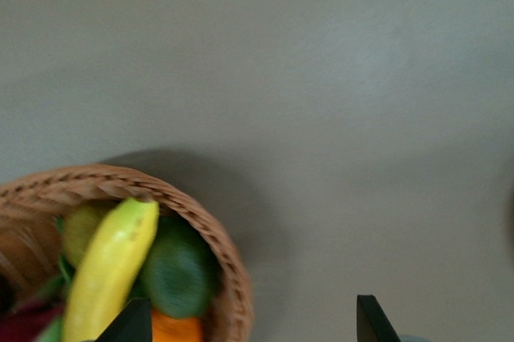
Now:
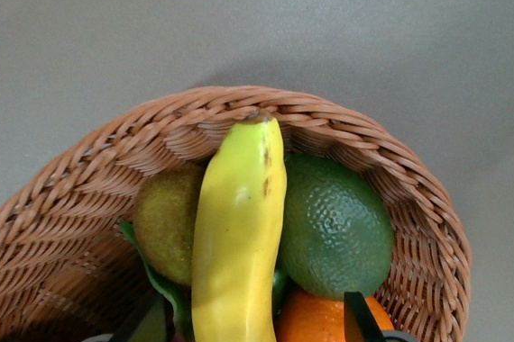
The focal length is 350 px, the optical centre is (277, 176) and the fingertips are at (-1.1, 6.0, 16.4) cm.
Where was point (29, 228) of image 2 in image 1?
out of view
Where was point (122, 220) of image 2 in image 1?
[60, 217]
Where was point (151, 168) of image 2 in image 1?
[88, 196]
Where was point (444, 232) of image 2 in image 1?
[239, 297]
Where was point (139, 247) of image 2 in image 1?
[61, 240]
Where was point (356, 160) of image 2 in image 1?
[202, 236]
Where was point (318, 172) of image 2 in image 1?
[177, 236]
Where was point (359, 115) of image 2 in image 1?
[208, 215]
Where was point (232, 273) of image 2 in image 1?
[99, 275]
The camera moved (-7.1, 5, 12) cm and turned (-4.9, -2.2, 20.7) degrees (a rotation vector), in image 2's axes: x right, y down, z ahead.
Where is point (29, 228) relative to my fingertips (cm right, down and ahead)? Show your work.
Match in image 1: out of view, so can't triangulate
Depth by eye ~ 16.4 cm
Right of the camera ~ -11.8 cm
Down from the camera ~ 2.5 cm
Offset = (right, down, depth) - fingertips = (-11.8, 2.5, 16.4) - (-1.1, 6.0, 16.4) = (-10.7, -3.5, 0.0) cm
Is that point where the fingertips would close? no
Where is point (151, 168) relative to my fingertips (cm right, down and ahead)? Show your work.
Match in image 1: (88, 196)
Lens distortion: small
With the camera's turn undone = (88, 196) rotated by (4.9, 2.2, -20.7) degrees = (120, 228)
Parallax in y = 228 - 168 = 60 px
Pixels from centre = 228 - 176 = 52 px
Depth = (focal length * move down - pixels from centre * move ahead) / parallax = (350 * 5 - 52 * 12) / 60 = (1750 - 624) / 60 = 1126 / 60 = 18.8 cm
Right of the camera = (x - centre x) * depth / focal length = (151 - 277) * 18.8 / 350 = -6.8 cm
Down from the camera = (y - centre y) * depth / focal length = (168 - 176) * 18.8 / 350 = -0.4 cm
Offset = (right, down, depth) - fingertips = (-6.8, -0.4, 18.8) - (-1.1, 6.0, 16.4) = (-5.7, -6.4, 2.4) cm
Is that point where the fingertips would close? no
